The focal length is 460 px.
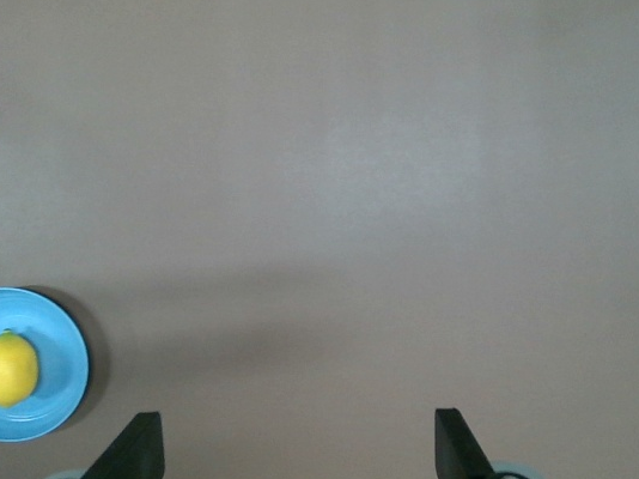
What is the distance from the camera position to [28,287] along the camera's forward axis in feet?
1.987

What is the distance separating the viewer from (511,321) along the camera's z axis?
1.989 ft

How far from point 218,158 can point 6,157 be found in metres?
0.270

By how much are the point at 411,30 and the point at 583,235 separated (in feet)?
1.143

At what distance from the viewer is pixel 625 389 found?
0.611m

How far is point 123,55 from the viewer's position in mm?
589

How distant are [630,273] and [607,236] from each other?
0.196 feet

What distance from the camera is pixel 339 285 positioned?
604 millimetres

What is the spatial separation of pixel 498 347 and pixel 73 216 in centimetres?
58.2

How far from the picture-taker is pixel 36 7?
586mm

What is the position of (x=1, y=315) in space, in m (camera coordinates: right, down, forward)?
(-0.410, 0.098, 0.601)

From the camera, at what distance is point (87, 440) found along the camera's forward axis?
61.7cm

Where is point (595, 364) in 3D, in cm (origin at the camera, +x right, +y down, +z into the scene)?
(37.3, 16.9, 60.9)

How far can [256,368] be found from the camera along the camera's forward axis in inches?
24.02

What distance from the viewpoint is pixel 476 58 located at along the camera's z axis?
58.8 cm

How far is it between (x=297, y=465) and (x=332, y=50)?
54.6 cm

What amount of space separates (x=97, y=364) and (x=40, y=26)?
0.435m

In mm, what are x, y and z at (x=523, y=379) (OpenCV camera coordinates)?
(275, 188, 610)
